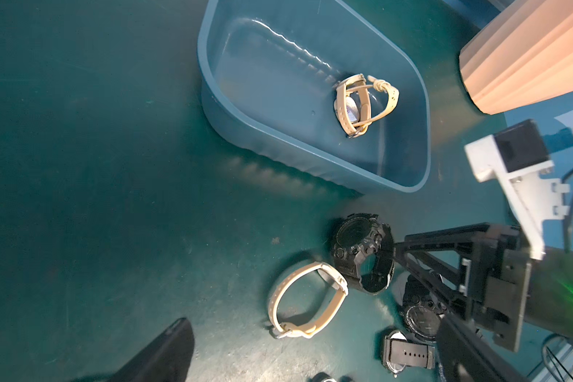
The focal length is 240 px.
Question: TCP to the blue-grey storage box at pixel (204, 58), side/vertical/depth components?
Answer: Left by 71 millimetres, up by 81 millimetres, forward by 108 millimetres

Question: With respect to the gripper, is the black watch at pixel (352, 247) located on the left or on the right?
Answer: Right

Question: How big is the gap between the gripper tips and the tan watch at pixel (307, 300)?
Answer: 146 millimetres

Question: Give the along-axis distance from the fingertip plane to the black watch at pixel (352, 247).
Answer: 111 millimetres

